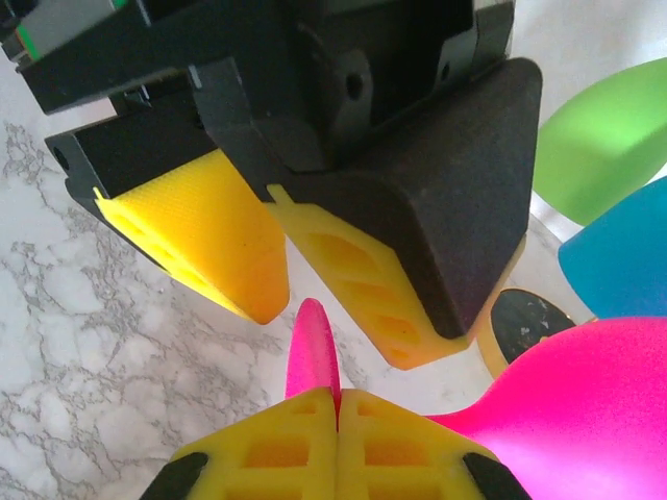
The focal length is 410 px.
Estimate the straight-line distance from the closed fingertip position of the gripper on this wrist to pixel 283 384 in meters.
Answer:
0.190

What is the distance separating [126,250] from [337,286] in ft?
0.837

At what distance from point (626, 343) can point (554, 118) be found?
21.9 centimetres

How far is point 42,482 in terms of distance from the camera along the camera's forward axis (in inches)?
7.40

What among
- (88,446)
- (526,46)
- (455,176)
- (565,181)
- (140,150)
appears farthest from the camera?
(526,46)

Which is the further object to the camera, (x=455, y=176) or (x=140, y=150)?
(x=140, y=150)

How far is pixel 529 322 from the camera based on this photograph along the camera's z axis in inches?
16.22

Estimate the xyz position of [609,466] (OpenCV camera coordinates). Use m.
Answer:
(0.074, 0.057, 0.109)

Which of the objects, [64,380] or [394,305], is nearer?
[394,305]

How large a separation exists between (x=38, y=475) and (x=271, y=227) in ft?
0.565

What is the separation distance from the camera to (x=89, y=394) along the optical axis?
0.717 feet

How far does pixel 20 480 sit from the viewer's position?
0.609 ft

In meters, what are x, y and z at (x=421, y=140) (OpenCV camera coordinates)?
(0.011, -0.014, 0.052)

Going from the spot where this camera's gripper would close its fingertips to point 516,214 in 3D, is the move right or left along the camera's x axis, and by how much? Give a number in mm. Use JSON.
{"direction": "right", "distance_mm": 33}

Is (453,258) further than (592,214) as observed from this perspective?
No

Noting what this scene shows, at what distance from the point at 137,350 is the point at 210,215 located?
16.9cm

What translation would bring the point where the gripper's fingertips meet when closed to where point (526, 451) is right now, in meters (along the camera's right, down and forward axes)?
(0.055, 0.021, 0.024)

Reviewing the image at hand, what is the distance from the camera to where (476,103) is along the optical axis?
0.063 metres

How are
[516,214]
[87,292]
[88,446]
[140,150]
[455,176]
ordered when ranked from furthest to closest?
[87,292], [88,446], [140,150], [516,214], [455,176]

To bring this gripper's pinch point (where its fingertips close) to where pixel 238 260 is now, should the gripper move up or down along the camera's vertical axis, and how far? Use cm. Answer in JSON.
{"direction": "up", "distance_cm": 3.4}

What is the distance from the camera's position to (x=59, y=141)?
94 millimetres

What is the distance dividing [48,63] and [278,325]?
0.822 ft

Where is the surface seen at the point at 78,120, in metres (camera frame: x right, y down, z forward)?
(-0.213, -0.112, 0.340)

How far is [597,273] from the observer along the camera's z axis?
22.2 centimetres

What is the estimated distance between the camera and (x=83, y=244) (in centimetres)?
27.2

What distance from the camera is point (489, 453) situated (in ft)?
0.211

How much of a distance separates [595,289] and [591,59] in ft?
1.504
